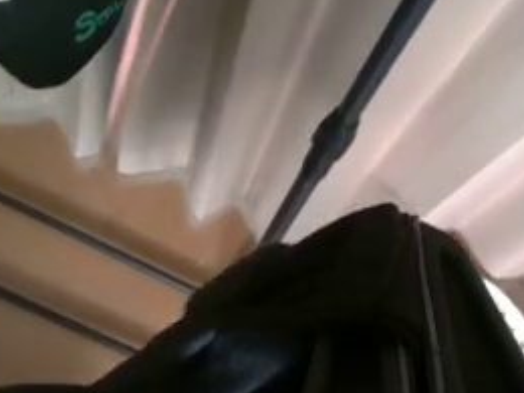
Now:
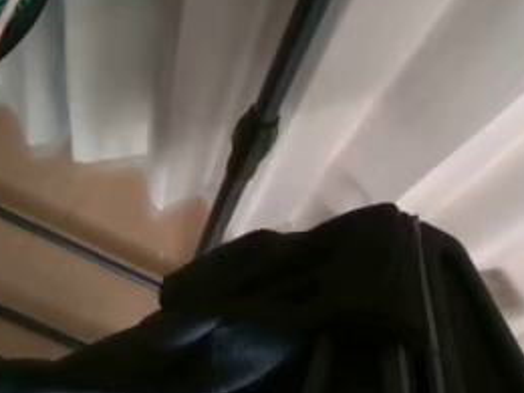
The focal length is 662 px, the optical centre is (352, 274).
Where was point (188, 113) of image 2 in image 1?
[231, 127]
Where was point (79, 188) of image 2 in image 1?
[123, 198]
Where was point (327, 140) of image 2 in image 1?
[367, 151]
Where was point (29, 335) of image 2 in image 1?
[75, 338]
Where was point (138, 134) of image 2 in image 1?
[180, 147]
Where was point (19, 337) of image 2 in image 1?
[65, 340]
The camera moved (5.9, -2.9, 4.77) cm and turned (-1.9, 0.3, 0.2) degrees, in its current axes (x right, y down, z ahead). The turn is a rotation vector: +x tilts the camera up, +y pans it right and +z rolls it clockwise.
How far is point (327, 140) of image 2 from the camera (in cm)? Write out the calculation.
In image 1: (367, 151)
Lens distortion: small
Corrected for the turn = (367, 151) rotated by (1.9, -0.3, -0.2) degrees = (363, 128)
Shift in x = 363 - 327 = 36 px
Pixels from centre = 363 - 352 = 11 px
Depth = (focal length * move right - pixels from centre * move ahead) / shift = (662 * 5.9 - 11 * 4.77) / 36 = (3905.8 - 52.47) / 36 = 3853.33 / 36 = 107.0 cm
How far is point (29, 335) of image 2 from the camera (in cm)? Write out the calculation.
In image 1: (75, 338)
Lens distortion: small
Corrected for the turn = (75, 338) rotated by (1.9, -0.3, -0.2) degrees = (72, 317)
Shift in x = 72 - 29 = 43 px
Pixels from centre = 72 - 352 = -280 px
Depth = (focal length * move right - pixels from centre * move ahead) / shift = (662 * 5.9 - (-280) * 4.77) / 43 = (3905.8 - (-1335.6)) / 43 = 5241.4 / 43 = 121.9 cm
